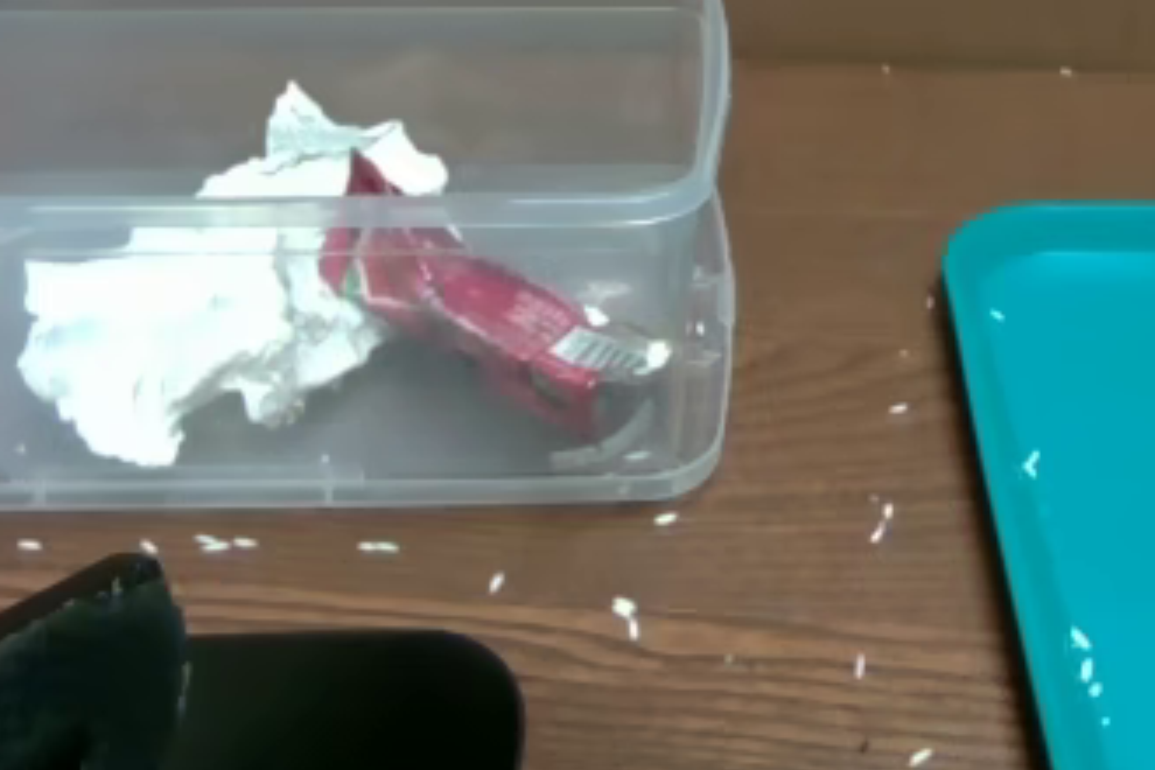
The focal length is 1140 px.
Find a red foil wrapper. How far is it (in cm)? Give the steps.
Location: (565, 365)
Edges: (327, 236), (643, 401)
Span in pixels = sqrt((643 - 327)**2 + (401 - 236)**2) = 356 px
Actual span ~ 9.8 cm
Distance = focal length * actual span / span in pixels = 1140 * 9.8 / 356 = 31.4 cm
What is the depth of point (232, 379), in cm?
33.3
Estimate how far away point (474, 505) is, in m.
0.337
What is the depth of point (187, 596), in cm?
30.8
